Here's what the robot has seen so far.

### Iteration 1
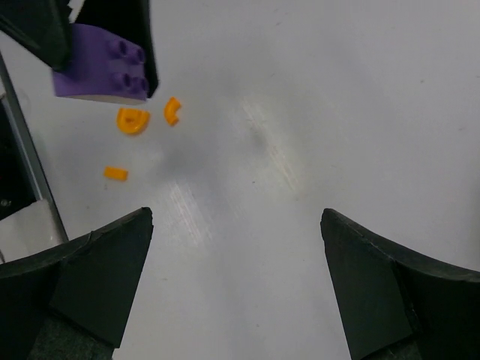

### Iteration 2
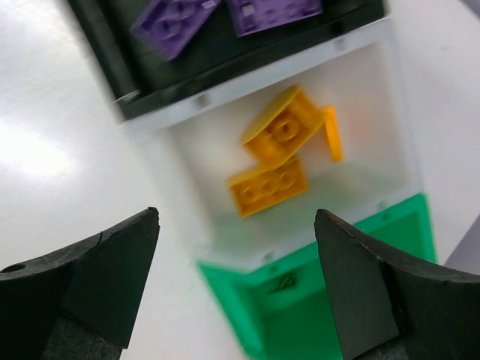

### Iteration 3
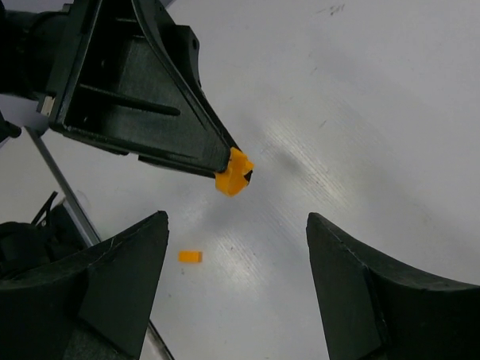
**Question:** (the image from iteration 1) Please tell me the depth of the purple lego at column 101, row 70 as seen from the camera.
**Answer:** About 0.140 m

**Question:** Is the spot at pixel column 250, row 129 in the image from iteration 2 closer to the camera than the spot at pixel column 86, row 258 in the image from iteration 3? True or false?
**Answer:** False

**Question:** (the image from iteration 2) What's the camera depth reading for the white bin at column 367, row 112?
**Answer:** About 0.219 m

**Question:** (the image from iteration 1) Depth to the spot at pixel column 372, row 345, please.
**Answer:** About 0.089 m

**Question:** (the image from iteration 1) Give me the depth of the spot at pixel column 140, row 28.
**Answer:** About 0.185 m

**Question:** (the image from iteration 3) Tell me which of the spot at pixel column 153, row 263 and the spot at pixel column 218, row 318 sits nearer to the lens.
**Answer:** The spot at pixel column 153, row 263

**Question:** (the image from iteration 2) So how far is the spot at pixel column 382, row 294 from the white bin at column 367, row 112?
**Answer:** About 0.174 m

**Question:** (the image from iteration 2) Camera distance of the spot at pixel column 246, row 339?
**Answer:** About 0.262 m

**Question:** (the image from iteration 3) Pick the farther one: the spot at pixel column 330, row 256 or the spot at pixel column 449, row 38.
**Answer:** The spot at pixel column 449, row 38

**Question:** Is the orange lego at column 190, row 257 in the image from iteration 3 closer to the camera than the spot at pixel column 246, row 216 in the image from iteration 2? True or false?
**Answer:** False

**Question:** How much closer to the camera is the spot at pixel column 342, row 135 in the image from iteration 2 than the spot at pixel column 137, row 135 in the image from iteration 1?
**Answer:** 0.185 m

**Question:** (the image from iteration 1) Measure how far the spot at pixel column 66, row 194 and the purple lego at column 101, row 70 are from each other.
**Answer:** About 0.380 m

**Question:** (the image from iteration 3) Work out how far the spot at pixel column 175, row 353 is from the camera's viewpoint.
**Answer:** About 0.441 m

